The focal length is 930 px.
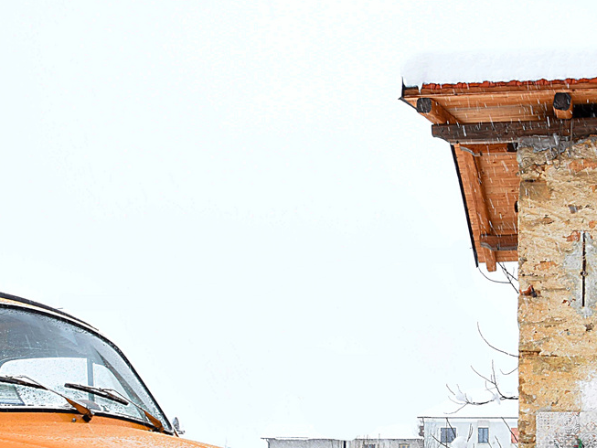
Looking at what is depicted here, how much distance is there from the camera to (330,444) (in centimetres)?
3717

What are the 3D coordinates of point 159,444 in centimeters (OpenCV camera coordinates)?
(-48, 77, 328)

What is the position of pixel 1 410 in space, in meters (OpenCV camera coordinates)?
(-1.03, 0.66, 3.34)

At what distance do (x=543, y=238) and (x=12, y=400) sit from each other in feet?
20.2

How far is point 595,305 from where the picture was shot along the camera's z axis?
8.33m

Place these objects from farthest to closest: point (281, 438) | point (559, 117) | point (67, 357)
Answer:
point (281, 438), point (559, 117), point (67, 357)

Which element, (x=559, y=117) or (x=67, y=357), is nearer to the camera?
(x=67, y=357)

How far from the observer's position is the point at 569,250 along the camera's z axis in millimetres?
8521

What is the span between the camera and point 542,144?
8.84 meters

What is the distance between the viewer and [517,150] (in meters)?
9.20

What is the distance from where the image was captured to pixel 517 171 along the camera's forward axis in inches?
375

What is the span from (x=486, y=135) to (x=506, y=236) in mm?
4636

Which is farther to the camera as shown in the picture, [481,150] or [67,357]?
[481,150]

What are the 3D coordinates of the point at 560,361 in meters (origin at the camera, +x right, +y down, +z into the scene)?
(2.40, 1.25, 8.29)

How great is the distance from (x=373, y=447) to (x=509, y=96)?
28714mm

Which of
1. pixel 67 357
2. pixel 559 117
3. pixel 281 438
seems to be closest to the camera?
pixel 67 357

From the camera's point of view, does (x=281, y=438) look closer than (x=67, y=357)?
No

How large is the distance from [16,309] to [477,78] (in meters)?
5.32

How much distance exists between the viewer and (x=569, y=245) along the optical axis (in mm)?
8533

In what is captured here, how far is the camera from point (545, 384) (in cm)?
828

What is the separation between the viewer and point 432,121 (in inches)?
350

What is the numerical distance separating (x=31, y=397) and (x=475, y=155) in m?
7.07

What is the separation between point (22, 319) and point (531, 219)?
580cm
